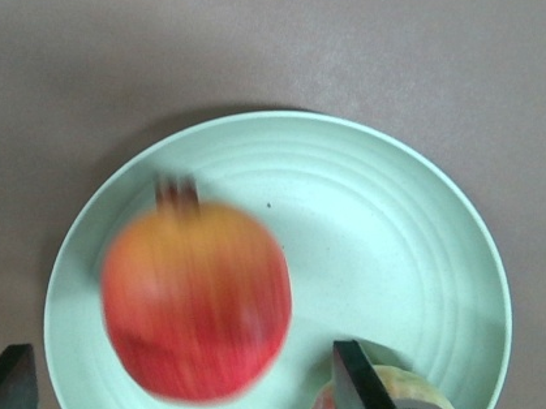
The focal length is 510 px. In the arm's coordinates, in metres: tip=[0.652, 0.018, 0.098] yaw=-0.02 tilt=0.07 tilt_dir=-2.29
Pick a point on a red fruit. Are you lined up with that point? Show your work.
Red fruit: at (196, 284)
Going straight down, the gripper lands at: (187, 340)
Gap right in the picture ≈ 0.004 m
Gap up in the picture ≈ 0.019 m
Picture right, in the arm's axes = (cos(yaw), sin(yaw)) = (cos(-0.02), sin(-0.02)) = (1.000, -0.020)
Picture up, in the arm's axes = (-sin(yaw), cos(yaw)) = (0.020, 1.000)
Move = gap right * picture right + gap up * picture up = 0.004 * (1.000, -0.020) + 0.019 * (0.020, 1.000) = (0.004, 0.019) m
Goal = tip + move = (0.652, 0.018) + (0.004, 0.019) = (0.656, 0.037) m
Distance to move = sqrt(0.004^2 + 0.019^2) = 0.019 m
Lined up (within 0.02 m)? 0.019 < 0.02, so yes
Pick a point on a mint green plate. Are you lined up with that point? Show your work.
Mint green plate: at (395, 265)
Going straight down, the gripper lands at: (187, 340)
Gap right in the picture ≈ 0.095 m
Gap up in the picture ≈ -0.002 m
Picture right, in the arm's axes = (cos(yaw), sin(yaw)) = (cos(-0.02), sin(-0.02)) = (1.000, -0.020)
Picture up, in the arm's axes = (-sin(yaw), cos(yaw)) = (0.020, 1.000)
Move = gap right * picture right + gap up * picture up = 0.095 * (1.000, -0.020) + (-0.002) * (0.020, 1.000) = (0.095, -0.004) m
Goal = tip + move = (0.652, 0.018) + (0.095, -0.004) = (0.747, 0.014) m
Distance to move = sqrt(0.095^2 + (-0.004)^2) = 0.095 m
Lined up (within 0.02 m)? 0.095 >= 0.02, so no
